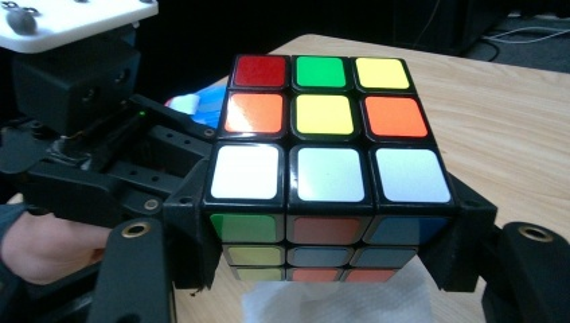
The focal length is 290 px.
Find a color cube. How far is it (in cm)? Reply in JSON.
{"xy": [330, 198], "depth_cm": 6.7}
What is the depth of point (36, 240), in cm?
14.1
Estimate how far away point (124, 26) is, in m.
0.13
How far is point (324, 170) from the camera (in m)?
0.07
